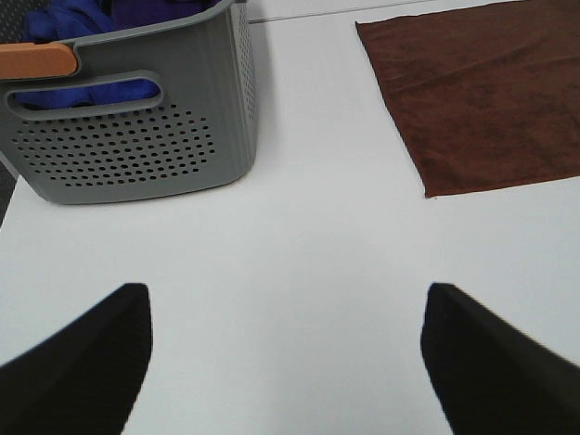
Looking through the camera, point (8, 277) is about 43.6 cm away.
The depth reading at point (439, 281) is 40.3 cm.
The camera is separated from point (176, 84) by 36.4 cm.
